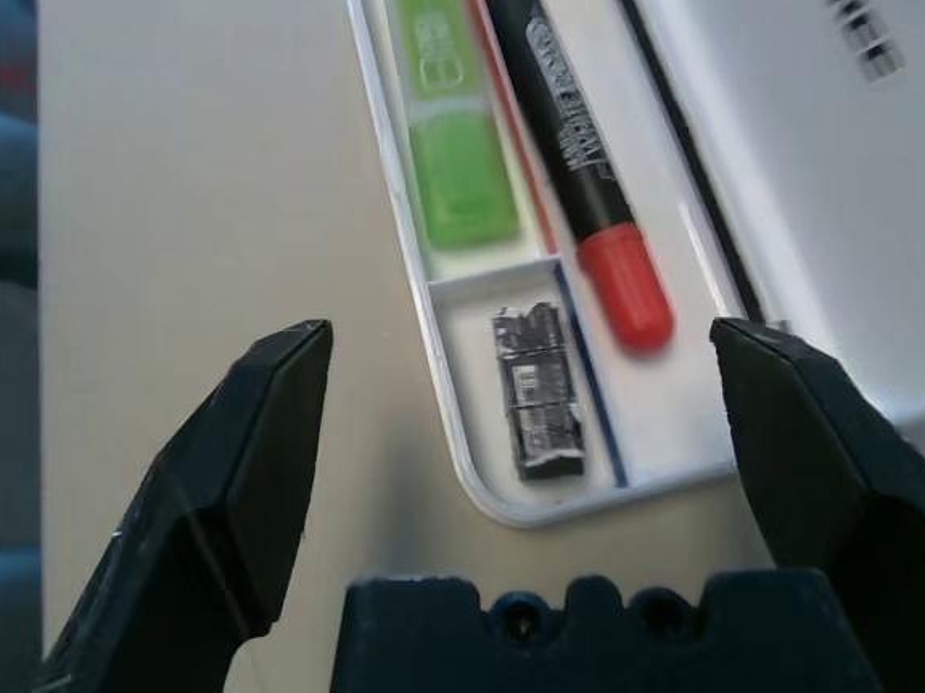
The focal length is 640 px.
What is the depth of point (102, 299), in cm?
17.1
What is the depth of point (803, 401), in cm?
8.8
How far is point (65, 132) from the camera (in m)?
0.189
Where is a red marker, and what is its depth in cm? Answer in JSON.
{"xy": [613, 250], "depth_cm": 16.5}
